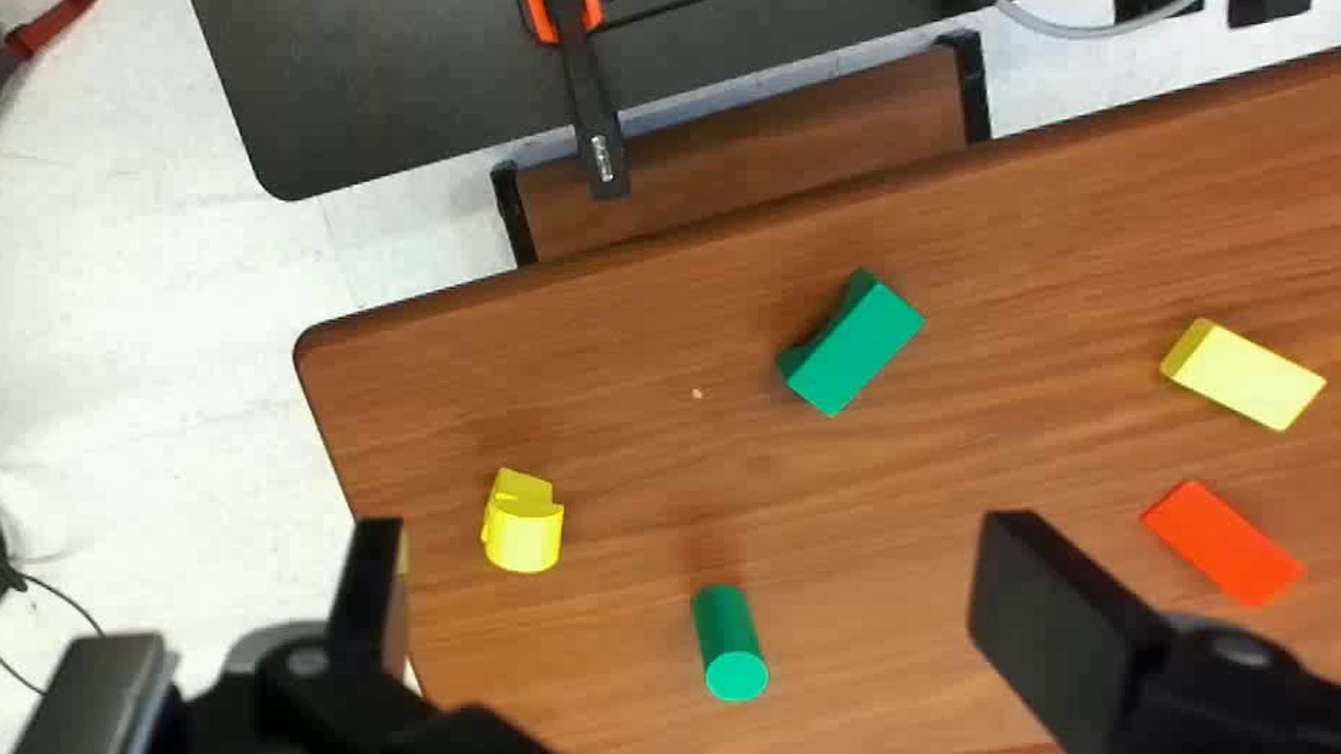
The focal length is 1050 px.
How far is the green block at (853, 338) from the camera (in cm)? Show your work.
Real size ≈ 6.3 cm
Endpoints: (801, 397), (894, 293)
Size in the image = √((894 − 801)² + (397 − 293)²) = 140 px
Depth = focal length × real size / size in the image = 1050 × 6.3 / 140 = 47.2 cm
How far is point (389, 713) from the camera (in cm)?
10.4
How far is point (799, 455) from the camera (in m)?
0.53
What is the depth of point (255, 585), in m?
1.60
